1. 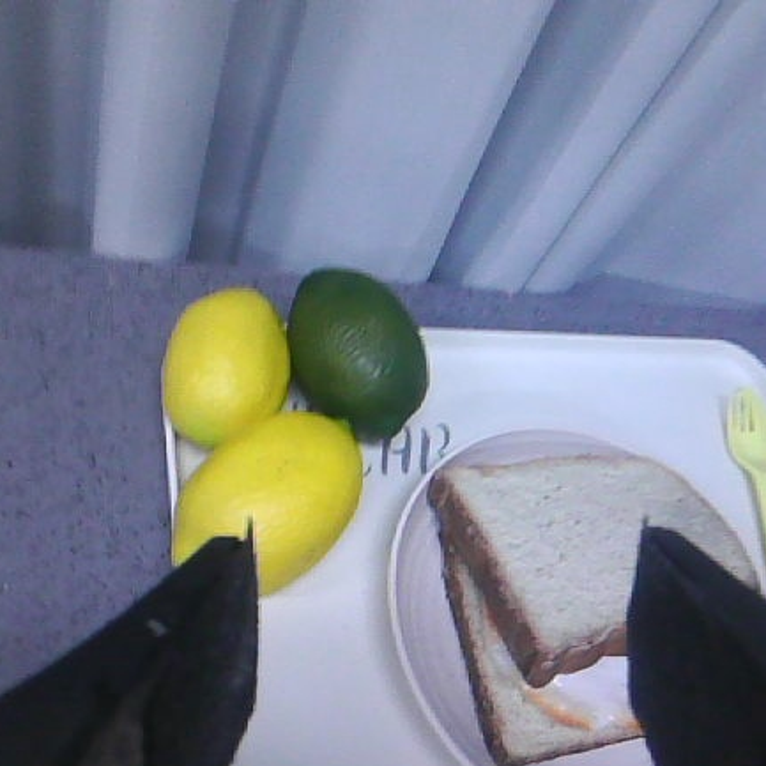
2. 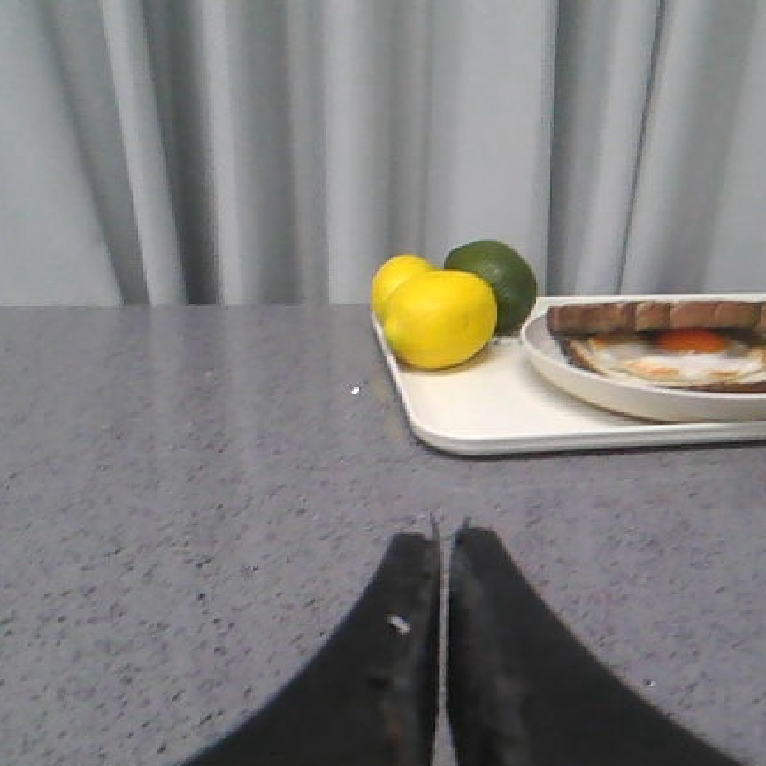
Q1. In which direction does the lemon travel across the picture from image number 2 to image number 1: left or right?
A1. left

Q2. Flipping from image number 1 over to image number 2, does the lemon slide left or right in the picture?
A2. right

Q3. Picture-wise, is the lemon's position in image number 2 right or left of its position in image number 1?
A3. right

